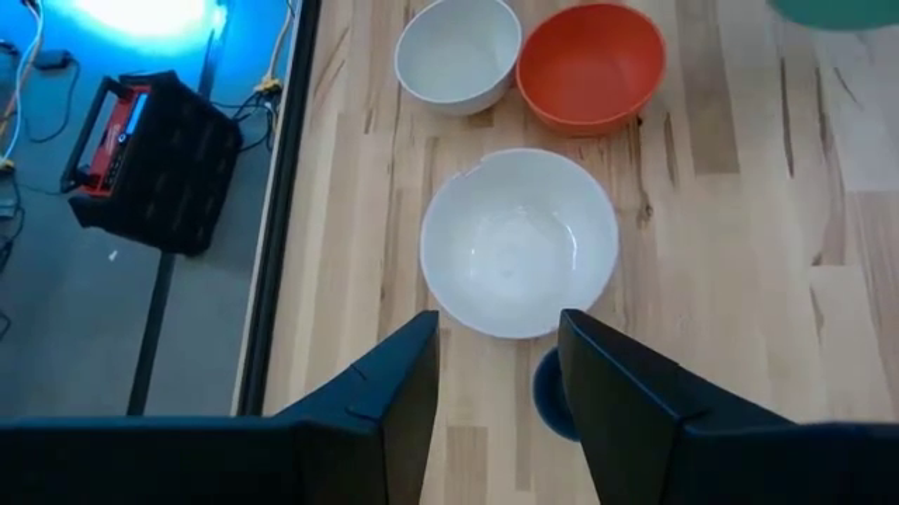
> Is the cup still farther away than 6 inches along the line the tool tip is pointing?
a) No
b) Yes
b)
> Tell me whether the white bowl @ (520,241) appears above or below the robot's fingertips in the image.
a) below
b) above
b)
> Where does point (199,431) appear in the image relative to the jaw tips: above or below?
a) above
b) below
b)
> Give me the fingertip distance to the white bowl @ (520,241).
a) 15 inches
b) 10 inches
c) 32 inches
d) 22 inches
a)
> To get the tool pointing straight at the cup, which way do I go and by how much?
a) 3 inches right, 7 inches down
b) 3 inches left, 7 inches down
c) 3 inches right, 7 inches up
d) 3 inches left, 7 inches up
a)
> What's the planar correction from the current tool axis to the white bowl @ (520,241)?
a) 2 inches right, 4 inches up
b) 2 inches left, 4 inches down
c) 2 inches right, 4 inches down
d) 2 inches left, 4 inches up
c)
